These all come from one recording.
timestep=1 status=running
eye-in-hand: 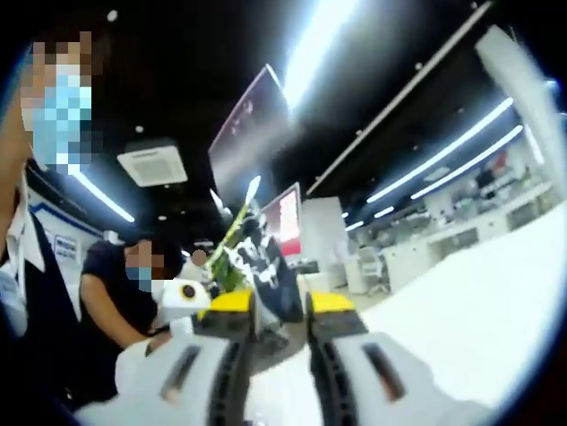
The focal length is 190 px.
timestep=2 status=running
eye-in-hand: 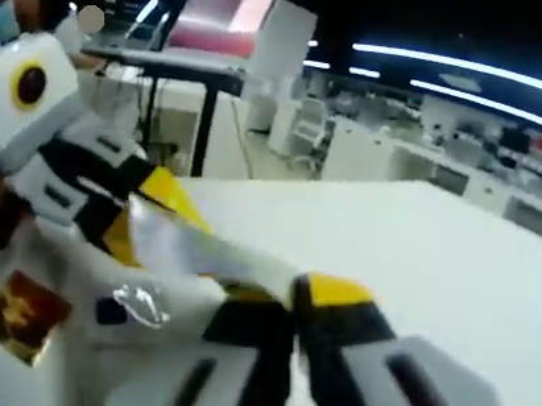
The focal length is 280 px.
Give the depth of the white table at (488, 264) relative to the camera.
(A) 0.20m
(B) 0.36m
(B)
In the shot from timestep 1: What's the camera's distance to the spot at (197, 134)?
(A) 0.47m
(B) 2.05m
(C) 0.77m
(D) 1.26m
(B)
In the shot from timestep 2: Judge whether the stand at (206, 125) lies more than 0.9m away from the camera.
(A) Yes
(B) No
(B)
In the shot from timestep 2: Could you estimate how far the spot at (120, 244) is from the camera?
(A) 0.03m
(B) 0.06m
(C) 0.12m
(C)
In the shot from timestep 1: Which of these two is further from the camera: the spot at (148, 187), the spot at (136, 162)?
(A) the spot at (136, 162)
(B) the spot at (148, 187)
(B)
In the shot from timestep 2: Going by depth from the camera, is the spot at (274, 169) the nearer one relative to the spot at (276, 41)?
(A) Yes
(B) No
(A)
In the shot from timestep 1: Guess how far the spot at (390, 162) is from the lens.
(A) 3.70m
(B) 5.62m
(A)
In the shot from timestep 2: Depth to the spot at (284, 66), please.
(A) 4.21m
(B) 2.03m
(A)
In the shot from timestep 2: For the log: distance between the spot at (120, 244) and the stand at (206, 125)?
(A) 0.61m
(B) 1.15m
(A)
